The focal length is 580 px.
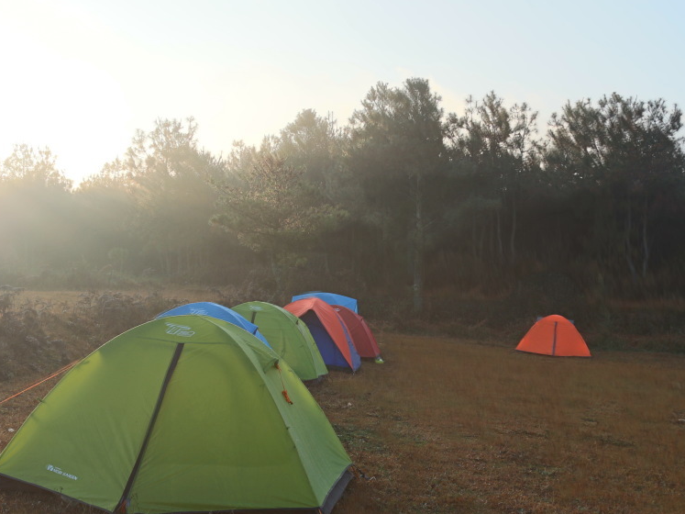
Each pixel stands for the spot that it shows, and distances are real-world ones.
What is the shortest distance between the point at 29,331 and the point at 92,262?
1474 inches

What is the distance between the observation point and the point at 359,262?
3334 cm

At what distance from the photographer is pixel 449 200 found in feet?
92.9

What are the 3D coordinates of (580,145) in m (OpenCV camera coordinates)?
(11.42, -5.35, 27.70)

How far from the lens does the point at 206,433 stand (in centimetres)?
583

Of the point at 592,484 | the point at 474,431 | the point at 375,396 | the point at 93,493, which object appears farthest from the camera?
the point at 375,396

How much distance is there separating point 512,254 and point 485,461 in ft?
75.9

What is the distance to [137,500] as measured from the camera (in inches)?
219

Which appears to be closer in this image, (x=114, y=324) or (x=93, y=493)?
(x=93, y=493)

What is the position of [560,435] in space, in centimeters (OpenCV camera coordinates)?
(348, 284, 907)

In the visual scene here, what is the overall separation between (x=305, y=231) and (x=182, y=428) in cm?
2108

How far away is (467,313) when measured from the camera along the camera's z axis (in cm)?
2677

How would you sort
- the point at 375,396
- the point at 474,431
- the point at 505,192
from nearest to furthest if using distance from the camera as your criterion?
the point at 474,431, the point at 375,396, the point at 505,192

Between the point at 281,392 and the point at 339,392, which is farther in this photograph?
the point at 339,392

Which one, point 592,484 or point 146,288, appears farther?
point 146,288

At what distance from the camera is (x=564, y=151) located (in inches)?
1110

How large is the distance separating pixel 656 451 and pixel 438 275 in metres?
22.1

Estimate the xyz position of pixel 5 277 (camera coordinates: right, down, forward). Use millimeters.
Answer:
(-17035, 1062, 30363)

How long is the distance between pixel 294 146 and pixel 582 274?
2400 cm

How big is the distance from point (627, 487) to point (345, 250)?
28182 mm

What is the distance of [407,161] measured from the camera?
2715 centimetres

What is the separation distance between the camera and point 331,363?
14.1m

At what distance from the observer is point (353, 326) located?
16.1m
